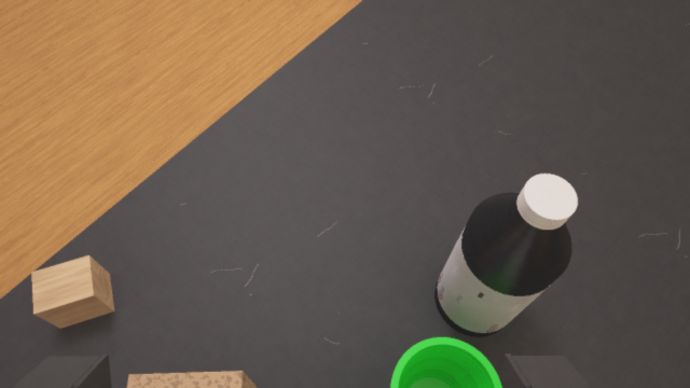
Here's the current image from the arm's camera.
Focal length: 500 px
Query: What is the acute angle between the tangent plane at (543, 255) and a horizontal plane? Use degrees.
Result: 60
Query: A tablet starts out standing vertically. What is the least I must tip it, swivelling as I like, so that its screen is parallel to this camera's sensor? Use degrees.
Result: 60
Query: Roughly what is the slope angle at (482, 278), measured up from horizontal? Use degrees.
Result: 90
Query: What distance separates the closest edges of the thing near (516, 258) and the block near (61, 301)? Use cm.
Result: 28.1
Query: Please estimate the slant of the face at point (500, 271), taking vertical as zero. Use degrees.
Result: 30
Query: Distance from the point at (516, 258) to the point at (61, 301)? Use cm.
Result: 34.4
